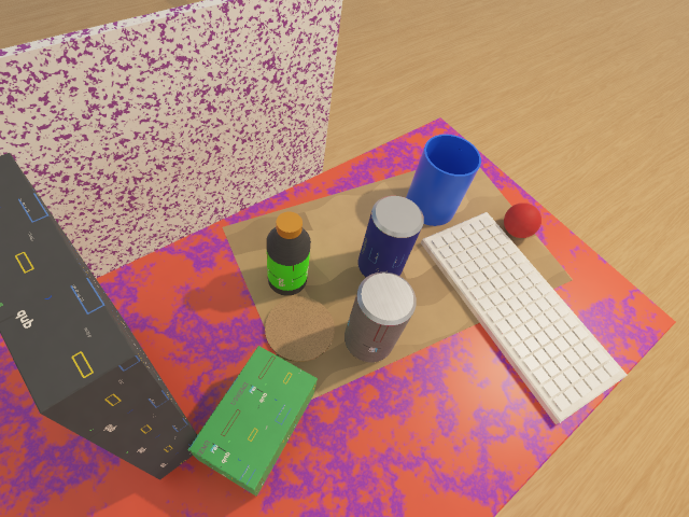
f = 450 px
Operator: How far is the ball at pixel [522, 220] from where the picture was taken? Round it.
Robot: 67 cm
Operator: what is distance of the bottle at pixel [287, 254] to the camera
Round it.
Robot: 53 cm
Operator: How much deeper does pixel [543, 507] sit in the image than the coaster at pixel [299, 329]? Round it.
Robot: 59 cm
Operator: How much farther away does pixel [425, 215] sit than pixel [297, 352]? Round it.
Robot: 13 cm
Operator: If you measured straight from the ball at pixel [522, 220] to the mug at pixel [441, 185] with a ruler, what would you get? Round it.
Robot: 14 cm
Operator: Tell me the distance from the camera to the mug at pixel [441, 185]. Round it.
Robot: 63 cm
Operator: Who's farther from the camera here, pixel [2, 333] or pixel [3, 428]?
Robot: pixel [3, 428]
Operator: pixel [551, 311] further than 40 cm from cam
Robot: yes
